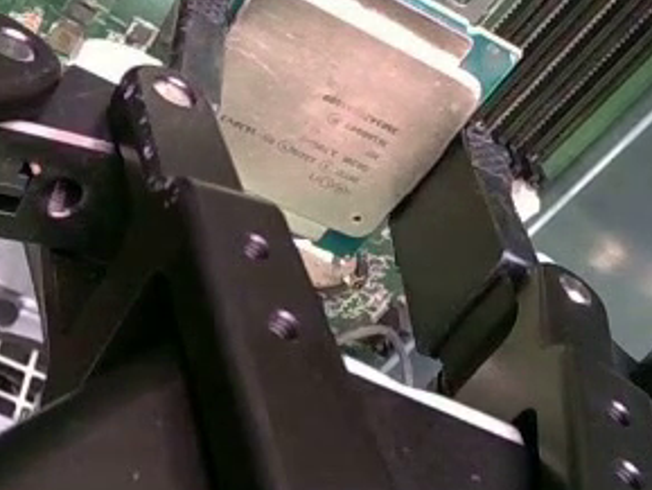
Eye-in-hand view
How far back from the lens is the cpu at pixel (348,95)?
0.148 m

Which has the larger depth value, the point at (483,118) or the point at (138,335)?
the point at (483,118)

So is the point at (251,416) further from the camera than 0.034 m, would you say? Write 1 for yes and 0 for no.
1

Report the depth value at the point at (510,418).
0.107 m

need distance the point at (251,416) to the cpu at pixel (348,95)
0.087 m

